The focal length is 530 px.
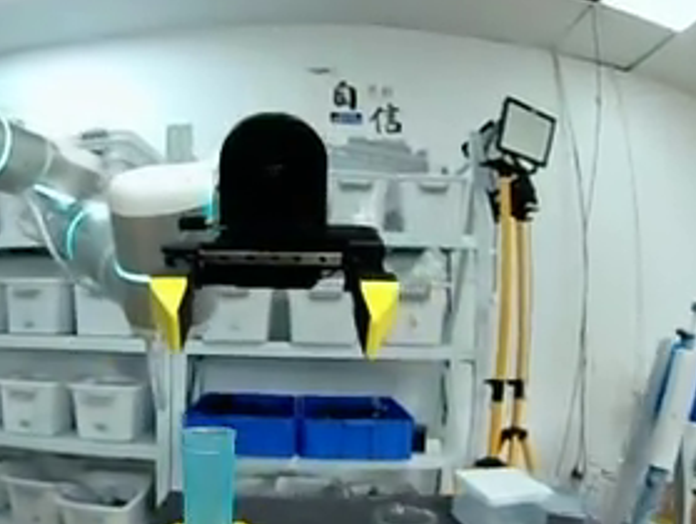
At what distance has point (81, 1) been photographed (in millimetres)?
2218

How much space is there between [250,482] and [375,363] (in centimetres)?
80.1

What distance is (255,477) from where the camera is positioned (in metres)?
2.146

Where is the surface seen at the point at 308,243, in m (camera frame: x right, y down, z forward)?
(-0.024, -0.011, 0.317)

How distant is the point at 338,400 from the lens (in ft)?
7.663

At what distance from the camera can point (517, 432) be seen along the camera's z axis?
2047 mm

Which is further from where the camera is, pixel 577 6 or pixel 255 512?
pixel 577 6

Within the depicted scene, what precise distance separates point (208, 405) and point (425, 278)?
1077 mm

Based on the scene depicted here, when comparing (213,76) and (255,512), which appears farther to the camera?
(213,76)

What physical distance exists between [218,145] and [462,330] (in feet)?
4.769

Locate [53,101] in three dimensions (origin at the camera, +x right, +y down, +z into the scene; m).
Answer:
(-1.532, -0.940, 2.460)

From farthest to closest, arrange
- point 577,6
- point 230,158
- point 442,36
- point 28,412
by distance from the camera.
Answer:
point 442,36 → point 577,6 → point 28,412 → point 230,158

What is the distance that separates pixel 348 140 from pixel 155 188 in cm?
220.7

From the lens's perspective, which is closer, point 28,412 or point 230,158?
point 230,158

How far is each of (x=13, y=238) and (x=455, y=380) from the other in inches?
80.83

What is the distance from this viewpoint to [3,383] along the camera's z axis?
1.758 m

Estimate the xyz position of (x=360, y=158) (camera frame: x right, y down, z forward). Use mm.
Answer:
(75, -510, 2586)

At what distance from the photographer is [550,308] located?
260.7 cm

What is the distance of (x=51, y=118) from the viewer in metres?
2.442

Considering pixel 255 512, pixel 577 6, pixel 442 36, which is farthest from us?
pixel 442 36

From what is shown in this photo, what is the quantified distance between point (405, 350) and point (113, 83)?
6.602 feet

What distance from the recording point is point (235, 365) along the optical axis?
2.377 meters

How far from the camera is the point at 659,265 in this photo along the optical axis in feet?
9.115
